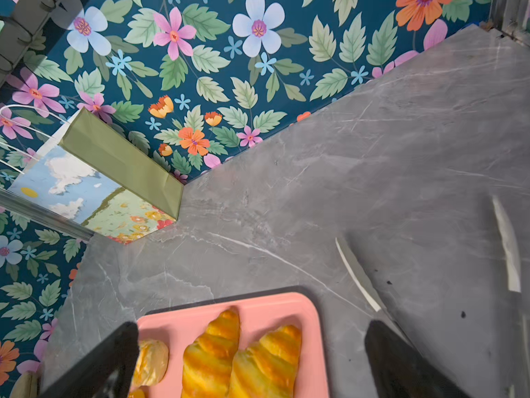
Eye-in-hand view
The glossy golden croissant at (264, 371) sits 0.205 meters from the gripper's fingertips.
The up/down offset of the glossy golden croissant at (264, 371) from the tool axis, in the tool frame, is 0.185 meters down.
